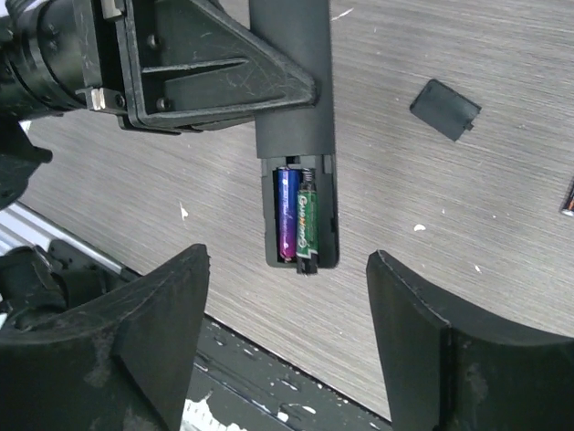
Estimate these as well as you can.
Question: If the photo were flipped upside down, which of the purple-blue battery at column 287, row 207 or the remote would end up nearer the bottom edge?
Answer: the remote

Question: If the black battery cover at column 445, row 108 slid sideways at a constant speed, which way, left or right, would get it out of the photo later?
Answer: left

